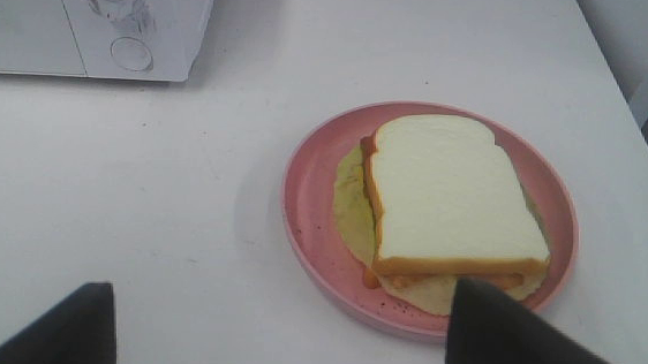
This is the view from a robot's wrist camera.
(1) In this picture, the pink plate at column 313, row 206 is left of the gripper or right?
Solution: Right.
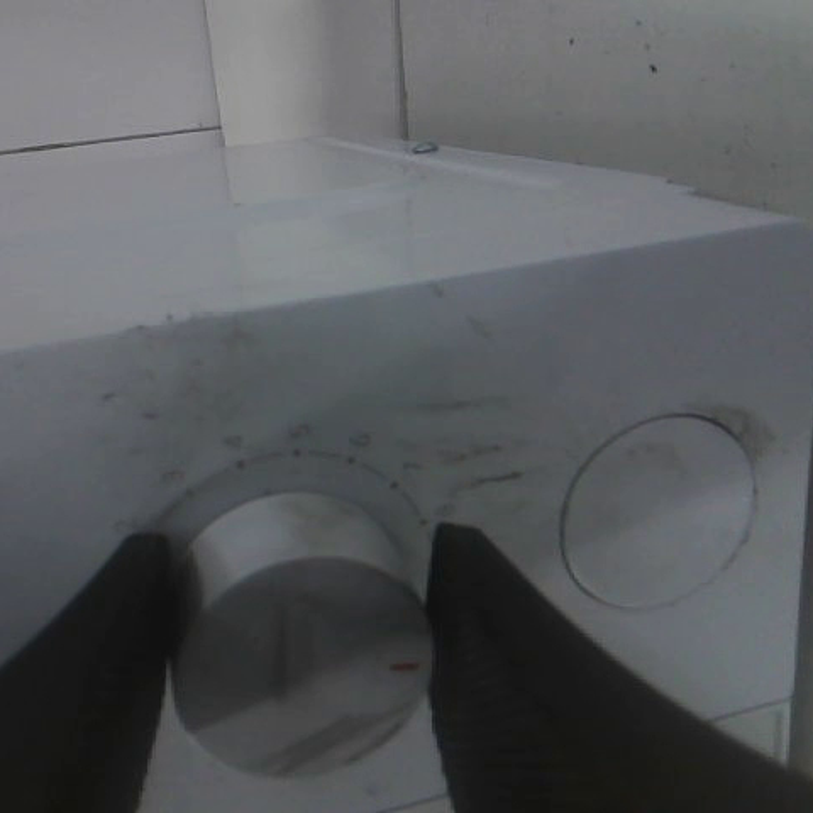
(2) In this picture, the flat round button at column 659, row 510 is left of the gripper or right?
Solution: Right.
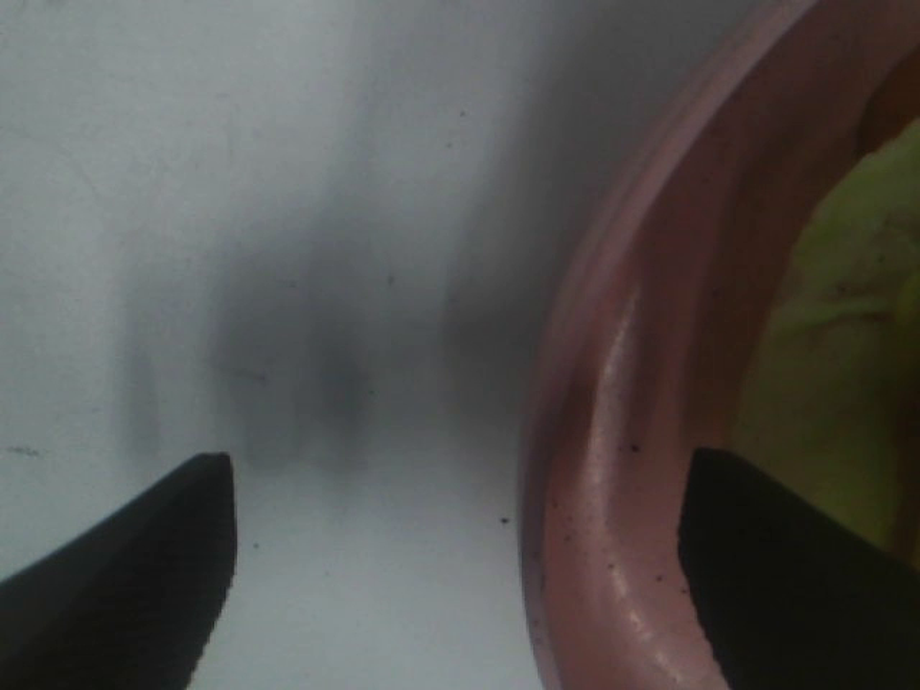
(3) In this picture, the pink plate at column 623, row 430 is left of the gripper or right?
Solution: Right.
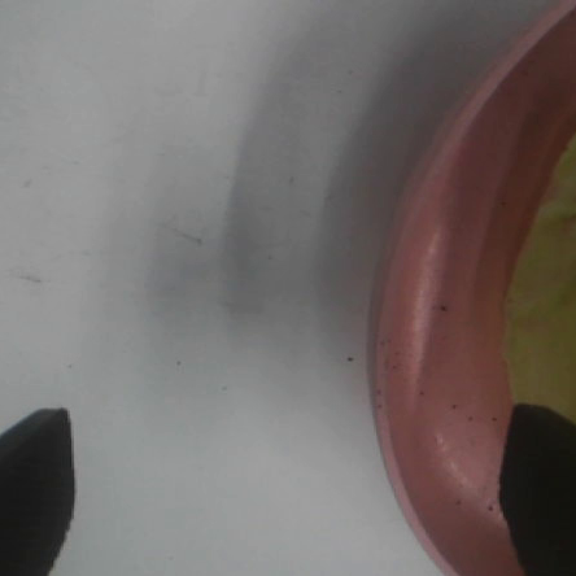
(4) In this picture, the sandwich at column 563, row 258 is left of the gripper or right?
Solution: Right.
